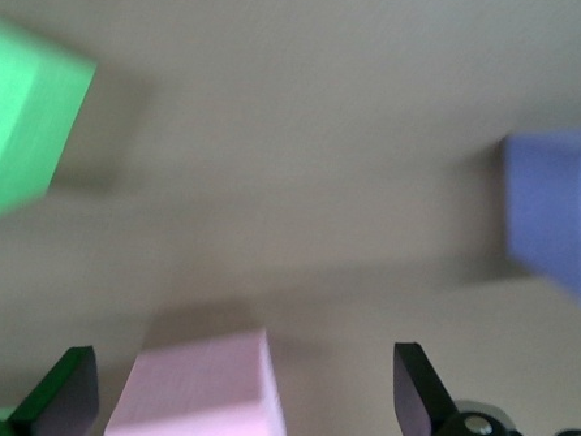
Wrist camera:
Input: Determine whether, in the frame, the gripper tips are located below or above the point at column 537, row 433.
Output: above
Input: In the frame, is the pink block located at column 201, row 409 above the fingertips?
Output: no
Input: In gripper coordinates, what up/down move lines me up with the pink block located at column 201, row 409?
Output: 3.5 cm down
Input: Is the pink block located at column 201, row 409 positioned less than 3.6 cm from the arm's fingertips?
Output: no
